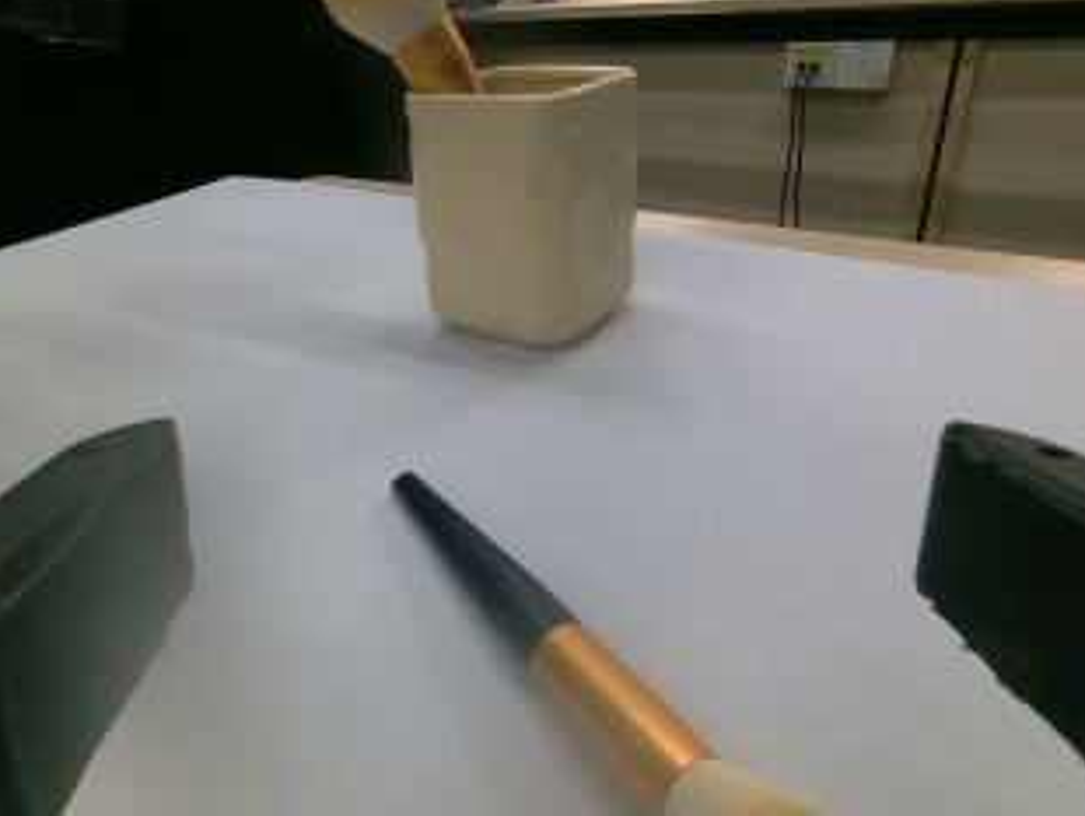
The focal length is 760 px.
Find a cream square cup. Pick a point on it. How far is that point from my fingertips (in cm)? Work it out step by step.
Where the fingertips would meet: at (541, 439), depth ≈ 11.2 cm
Cream square cup: at (523, 197), depth ≈ 30.0 cm
Forward = object depth - fingertip depth = 30.0 - 11.2 = 18.8 cm
Right of the fingertips ≈ 0.8 cm
Down from the fingertips ≈ -8.4 cm
Straight-line distance = √(forward² + right² + down²) = √(18.8² + 0.8² + (-8.4)²) = 20.6 cm
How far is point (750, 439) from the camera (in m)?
0.267
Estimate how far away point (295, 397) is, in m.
0.321
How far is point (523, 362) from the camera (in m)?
0.331
